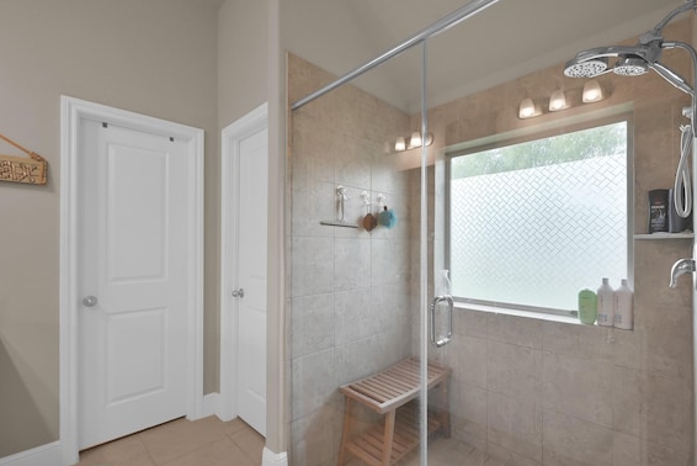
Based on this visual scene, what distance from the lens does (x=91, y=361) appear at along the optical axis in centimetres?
203

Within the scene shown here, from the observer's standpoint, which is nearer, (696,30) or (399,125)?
(696,30)

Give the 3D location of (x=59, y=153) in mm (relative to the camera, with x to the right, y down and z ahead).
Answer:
(-1594, -436, 1890)

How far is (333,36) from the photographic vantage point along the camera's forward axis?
1.89 m

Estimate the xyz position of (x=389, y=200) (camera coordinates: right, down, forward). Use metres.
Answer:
(0.20, -0.16, 1.60)

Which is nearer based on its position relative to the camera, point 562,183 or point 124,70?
point 562,183

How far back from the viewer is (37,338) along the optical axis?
180 cm

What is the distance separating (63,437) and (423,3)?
3.08 metres

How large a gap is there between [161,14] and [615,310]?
121 inches

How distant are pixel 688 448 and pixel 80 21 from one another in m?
3.47

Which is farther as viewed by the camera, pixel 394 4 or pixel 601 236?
pixel 394 4

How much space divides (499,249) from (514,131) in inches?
21.0

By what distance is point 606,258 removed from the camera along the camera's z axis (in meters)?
1.25

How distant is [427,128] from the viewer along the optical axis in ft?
4.96

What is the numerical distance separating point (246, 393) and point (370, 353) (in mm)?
1142

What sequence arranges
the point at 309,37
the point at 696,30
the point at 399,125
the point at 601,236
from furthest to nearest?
the point at 309,37 > the point at 399,125 > the point at 601,236 > the point at 696,30

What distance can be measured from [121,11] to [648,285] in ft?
10.3

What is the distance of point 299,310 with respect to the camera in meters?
1.74

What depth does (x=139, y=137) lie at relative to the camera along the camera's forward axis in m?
2.24

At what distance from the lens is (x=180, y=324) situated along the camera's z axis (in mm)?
2348

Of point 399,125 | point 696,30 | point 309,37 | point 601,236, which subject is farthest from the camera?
point 309,37

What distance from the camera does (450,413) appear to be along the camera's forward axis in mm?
1455

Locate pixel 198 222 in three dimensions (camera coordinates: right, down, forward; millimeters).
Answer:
(-1064, -71, 2393)
